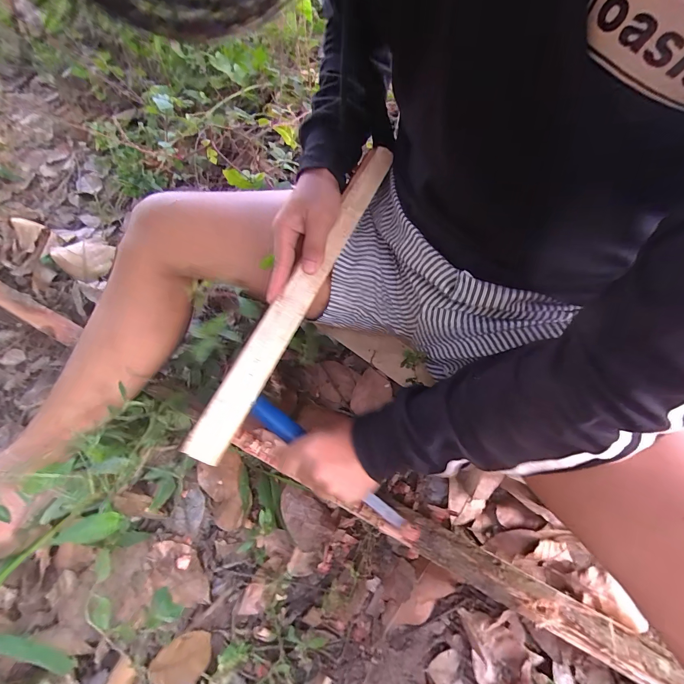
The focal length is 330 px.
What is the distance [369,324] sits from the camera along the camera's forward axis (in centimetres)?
43.1

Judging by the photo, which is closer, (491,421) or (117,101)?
(491,421)

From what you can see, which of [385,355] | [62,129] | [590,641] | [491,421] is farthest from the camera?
[62,129]

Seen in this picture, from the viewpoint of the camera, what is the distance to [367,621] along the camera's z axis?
348 millimetres

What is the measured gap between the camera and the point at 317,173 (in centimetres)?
34.2

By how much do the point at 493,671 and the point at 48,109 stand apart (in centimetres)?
163.4

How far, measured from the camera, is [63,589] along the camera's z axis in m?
0.345

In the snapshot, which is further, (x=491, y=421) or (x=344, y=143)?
(x=344, y=143)

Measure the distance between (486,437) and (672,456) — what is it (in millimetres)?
124

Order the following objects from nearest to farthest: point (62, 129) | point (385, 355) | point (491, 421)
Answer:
point (491, 421) → point (385, 355) → point (62, 129)

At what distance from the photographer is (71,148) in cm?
91.9

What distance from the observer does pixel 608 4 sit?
0.472 feet

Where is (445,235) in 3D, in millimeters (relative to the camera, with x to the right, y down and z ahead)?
(94, -97, 301)

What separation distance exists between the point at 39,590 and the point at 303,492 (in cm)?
29.5

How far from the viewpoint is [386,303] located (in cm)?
40.3

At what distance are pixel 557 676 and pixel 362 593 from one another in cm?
19.8

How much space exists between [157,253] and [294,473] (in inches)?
11.63

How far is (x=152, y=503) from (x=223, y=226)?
0.358 meters

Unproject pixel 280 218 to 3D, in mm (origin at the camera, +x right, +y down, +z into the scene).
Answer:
(-64, -128, 347)

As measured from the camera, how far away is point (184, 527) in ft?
1.321

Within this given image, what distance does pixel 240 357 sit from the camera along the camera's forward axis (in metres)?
0.356

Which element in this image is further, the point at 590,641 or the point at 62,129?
the point at 62,129

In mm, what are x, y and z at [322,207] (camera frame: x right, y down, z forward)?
(-19, -135, 336)
